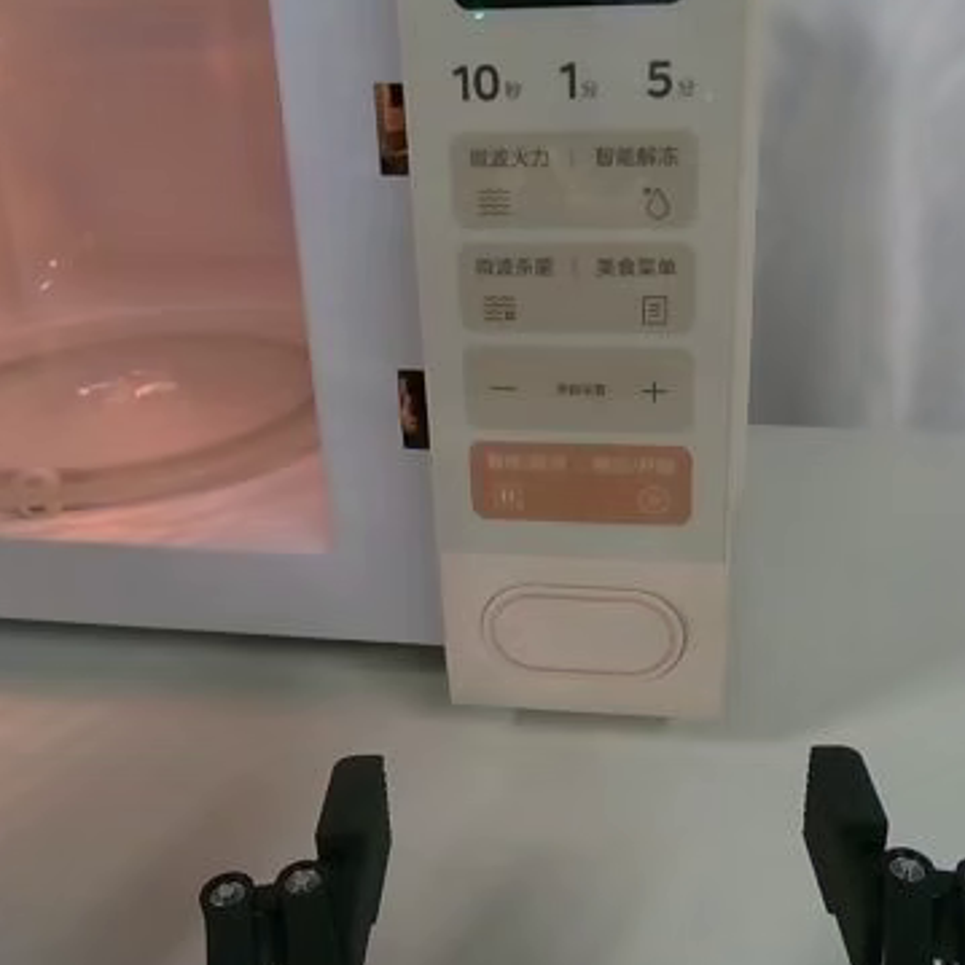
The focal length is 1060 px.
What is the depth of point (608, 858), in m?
0.278
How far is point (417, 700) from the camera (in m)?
0.340
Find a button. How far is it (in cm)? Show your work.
Position in the image: (544, 627)
Edge pixels: (484, 627), (683, 634)
Size in pixels = √((683 − 484)² + (634 − 627)²) = 199 px
Actual size ≈ 5.6 cm
Depth = focal length × actual size / size in pixels = 1060 × 5.6 / 199 = 29.8 cm
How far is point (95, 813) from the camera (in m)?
0.296
